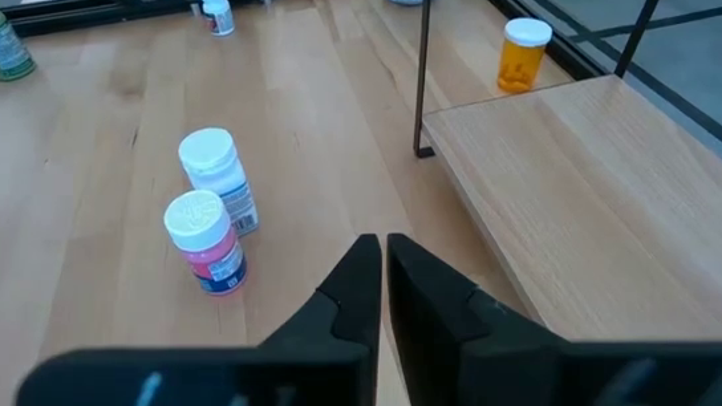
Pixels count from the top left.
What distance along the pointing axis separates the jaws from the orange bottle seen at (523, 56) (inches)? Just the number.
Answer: 13.8
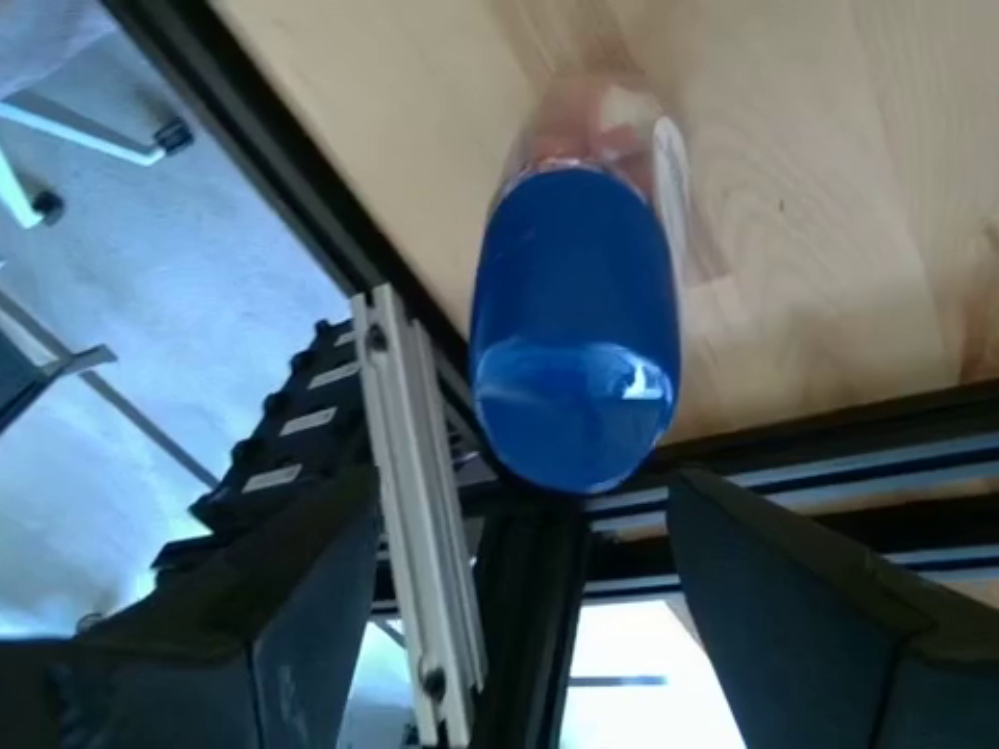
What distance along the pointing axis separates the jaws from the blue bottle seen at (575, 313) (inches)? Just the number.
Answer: 0.4
